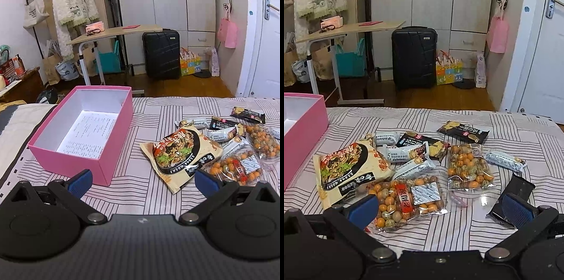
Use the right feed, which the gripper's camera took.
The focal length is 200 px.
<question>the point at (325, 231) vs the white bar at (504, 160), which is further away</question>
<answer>The white bar at (504, 160)</answer>
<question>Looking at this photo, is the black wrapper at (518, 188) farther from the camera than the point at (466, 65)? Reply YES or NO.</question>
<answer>NO</answer>
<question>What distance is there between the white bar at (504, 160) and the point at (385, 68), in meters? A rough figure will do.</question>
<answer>1.68m</answer>
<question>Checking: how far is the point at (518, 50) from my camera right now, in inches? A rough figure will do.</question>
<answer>44in</answer>
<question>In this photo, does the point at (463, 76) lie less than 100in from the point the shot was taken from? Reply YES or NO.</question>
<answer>YES</answer>
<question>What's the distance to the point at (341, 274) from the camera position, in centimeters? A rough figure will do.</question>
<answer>4cm</answer>
